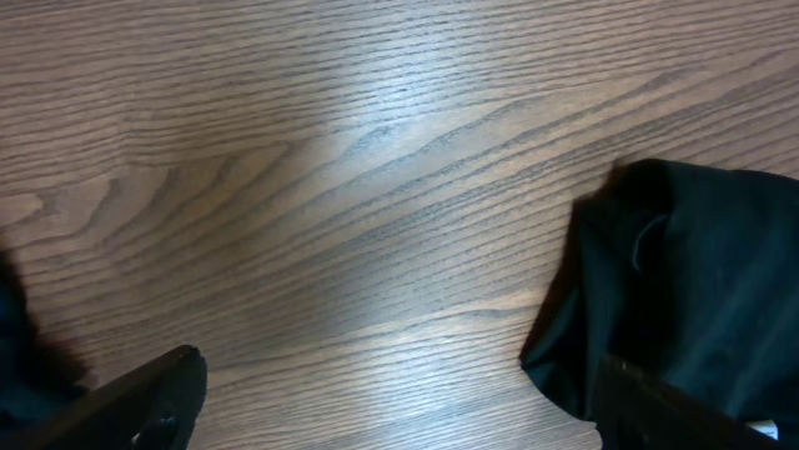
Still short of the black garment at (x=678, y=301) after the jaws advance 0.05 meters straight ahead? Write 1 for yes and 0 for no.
1

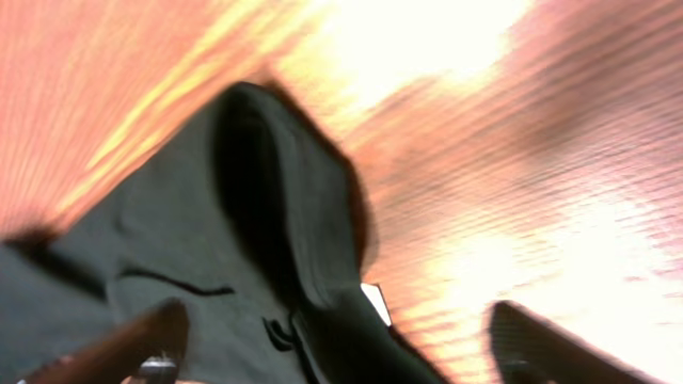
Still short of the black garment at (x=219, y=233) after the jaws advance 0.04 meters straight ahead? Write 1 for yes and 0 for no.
1

